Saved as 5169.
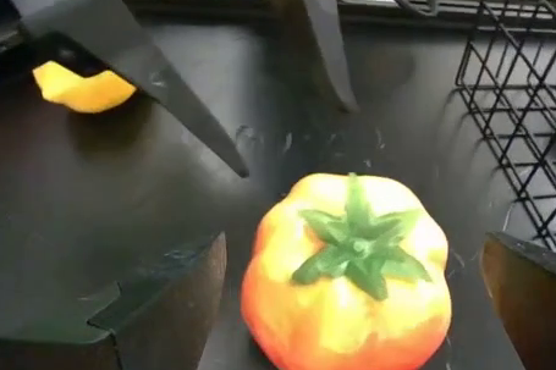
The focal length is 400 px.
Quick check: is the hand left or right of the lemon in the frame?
right

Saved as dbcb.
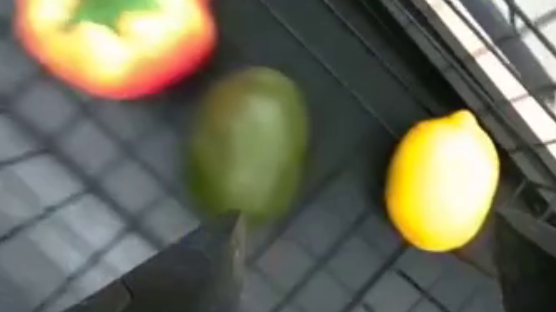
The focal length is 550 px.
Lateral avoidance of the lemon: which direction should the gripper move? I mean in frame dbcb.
left

